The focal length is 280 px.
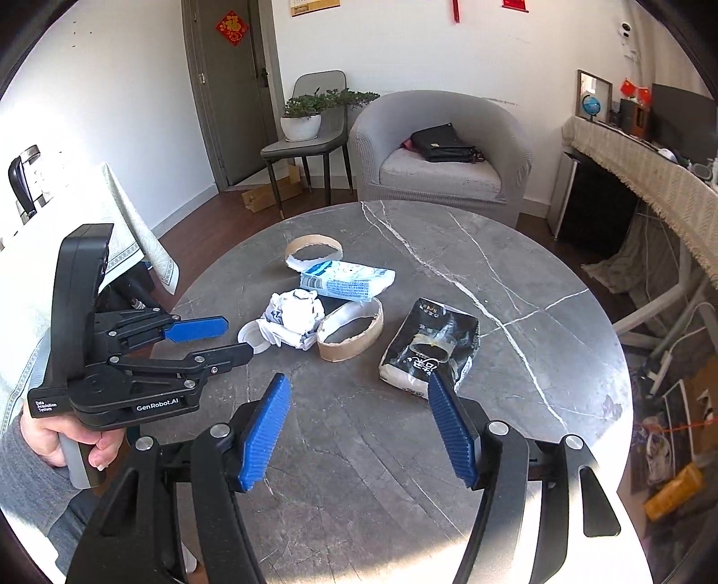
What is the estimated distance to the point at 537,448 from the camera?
0.066 metres

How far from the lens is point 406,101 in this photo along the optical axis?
110.0 cm

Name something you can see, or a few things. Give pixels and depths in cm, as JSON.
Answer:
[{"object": "black-and-white packet", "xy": [431, 351], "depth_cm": 18.0}, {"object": "paper", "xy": [294, 317], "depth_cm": 20.3}]

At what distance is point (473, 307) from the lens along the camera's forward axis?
0.783 feet

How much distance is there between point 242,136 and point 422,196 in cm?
204.8

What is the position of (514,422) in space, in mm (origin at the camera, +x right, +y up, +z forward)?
(109, -84, 158)

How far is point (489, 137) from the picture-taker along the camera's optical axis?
961 mm

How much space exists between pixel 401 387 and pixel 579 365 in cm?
16.2

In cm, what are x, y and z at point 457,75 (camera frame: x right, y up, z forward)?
(52.8, 120.6, 101.9)

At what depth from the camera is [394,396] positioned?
186 mm

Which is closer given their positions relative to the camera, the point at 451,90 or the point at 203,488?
the point at 203,488

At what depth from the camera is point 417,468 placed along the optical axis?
0.147m

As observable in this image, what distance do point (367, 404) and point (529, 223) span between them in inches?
63.51

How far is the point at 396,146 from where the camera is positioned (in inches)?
45.93

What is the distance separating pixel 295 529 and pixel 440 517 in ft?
0.286

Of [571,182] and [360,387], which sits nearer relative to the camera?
[360,387]

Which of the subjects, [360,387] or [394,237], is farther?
[394,237]

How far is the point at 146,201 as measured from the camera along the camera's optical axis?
1.465 meters
